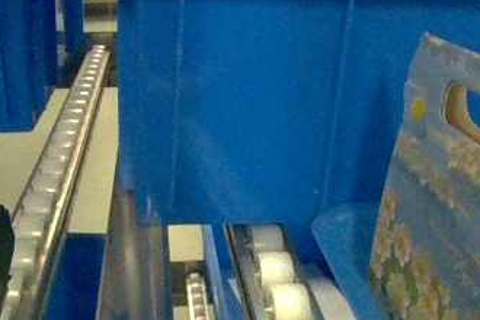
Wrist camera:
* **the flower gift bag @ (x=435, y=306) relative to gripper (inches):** 3.7 to the right, 5.9 down and 4.0 forward
